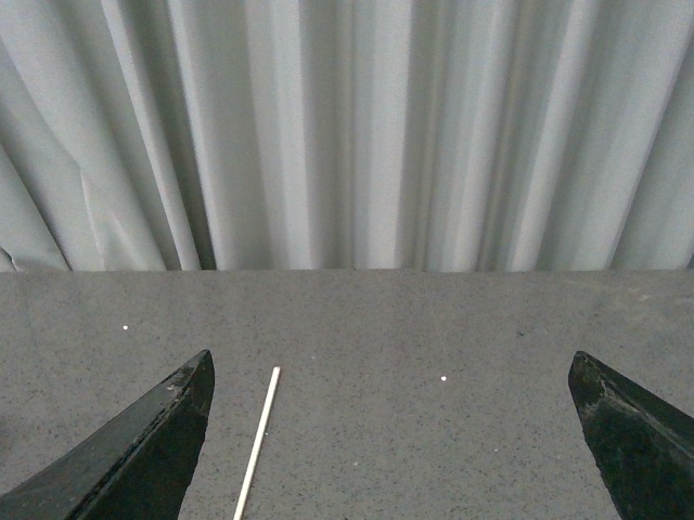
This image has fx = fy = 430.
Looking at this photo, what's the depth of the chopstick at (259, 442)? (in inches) roughly 16.2in
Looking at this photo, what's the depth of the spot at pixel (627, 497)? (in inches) roughly 3.2in
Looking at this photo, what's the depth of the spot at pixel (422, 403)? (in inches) roughly 17.9in
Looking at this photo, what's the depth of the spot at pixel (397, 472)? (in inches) roughly 15.2in
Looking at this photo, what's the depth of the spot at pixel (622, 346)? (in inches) roughly 20.9in
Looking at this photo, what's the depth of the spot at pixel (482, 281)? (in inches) roughly 26.1in
